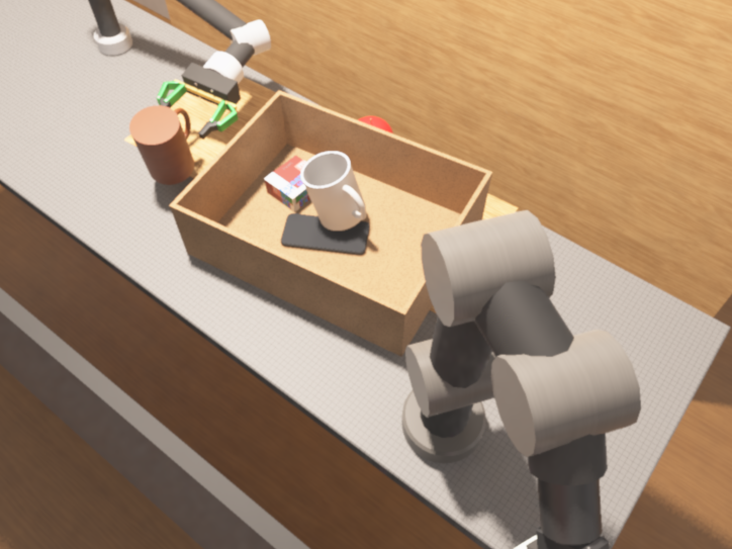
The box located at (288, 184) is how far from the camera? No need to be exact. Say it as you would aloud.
one hundred sixteen centimetres

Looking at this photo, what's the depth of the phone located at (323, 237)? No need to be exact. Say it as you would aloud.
one hundred thirteen centimetres

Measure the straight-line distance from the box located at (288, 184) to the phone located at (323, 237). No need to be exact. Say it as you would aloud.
eleven centimetres

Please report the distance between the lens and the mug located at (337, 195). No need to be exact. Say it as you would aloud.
one hundred six centimetres

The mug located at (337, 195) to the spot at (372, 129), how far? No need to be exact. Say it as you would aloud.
fourteen centimetres

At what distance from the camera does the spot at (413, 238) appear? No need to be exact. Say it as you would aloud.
one hundred fourteen centimetres

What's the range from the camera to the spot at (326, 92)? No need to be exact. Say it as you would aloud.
one hundred eighty-nine centimetres

